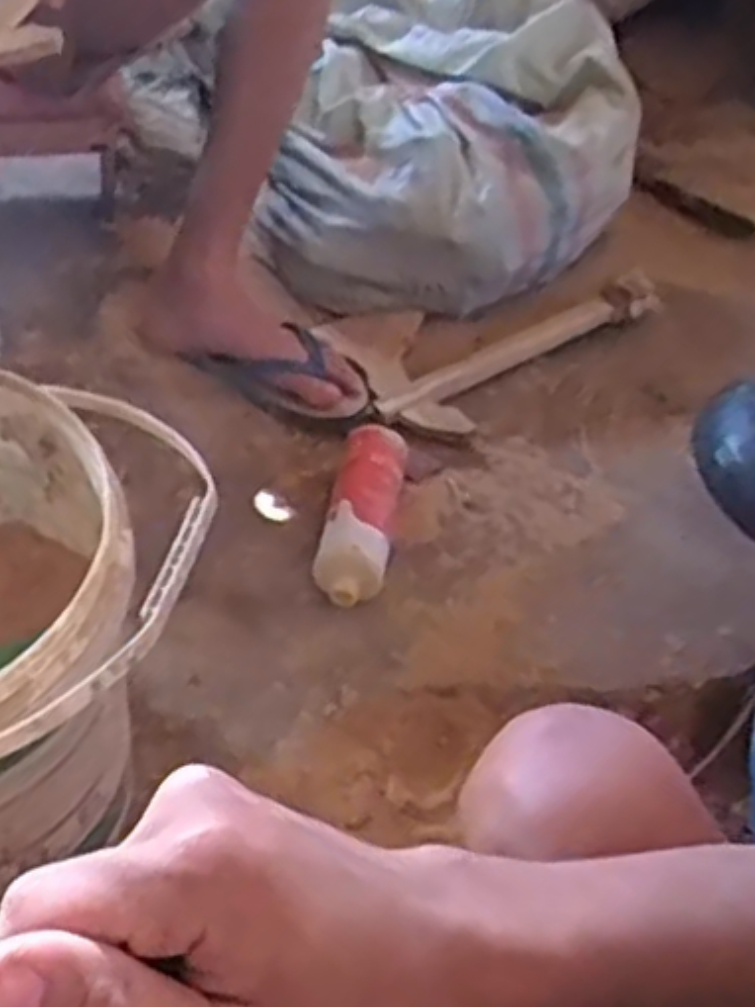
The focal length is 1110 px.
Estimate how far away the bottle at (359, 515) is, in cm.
110.2
